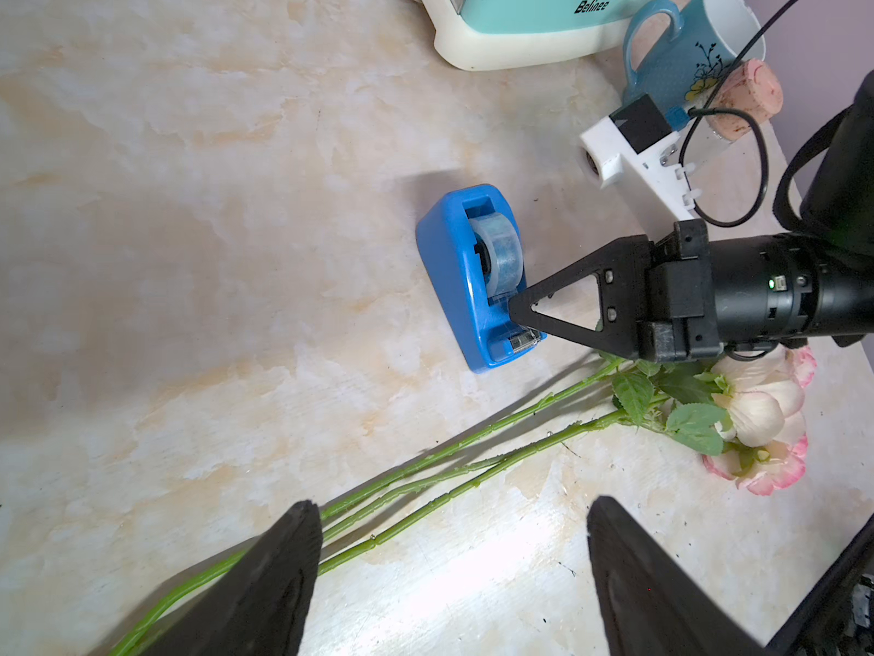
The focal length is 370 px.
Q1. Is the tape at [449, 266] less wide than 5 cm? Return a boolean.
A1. false

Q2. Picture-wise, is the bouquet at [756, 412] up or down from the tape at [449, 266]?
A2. down

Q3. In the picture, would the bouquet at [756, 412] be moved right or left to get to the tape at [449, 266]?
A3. left

